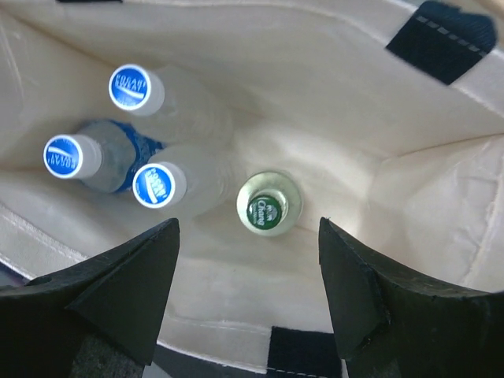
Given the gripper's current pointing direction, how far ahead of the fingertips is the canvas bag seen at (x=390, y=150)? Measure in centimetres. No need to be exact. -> Ignoring sideways offset, the canvas bag is ahead of the fingertips along the gripper's pointing direction by 16 cm.
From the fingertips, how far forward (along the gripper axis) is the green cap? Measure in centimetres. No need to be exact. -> The fingertips would come level with the green cap after a forward move of 6 cm.
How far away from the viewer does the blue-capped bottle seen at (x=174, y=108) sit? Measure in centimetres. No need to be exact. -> The estimated depth of the blue-capped bottle seen at (x=174, y=108) from the camera is 24 cm.
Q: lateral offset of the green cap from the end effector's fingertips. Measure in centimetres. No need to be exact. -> Seen from the wrist camera, the green cap is offset from the fingertips by 1 cm to the right.
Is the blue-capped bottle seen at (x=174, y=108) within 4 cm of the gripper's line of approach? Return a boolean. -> False
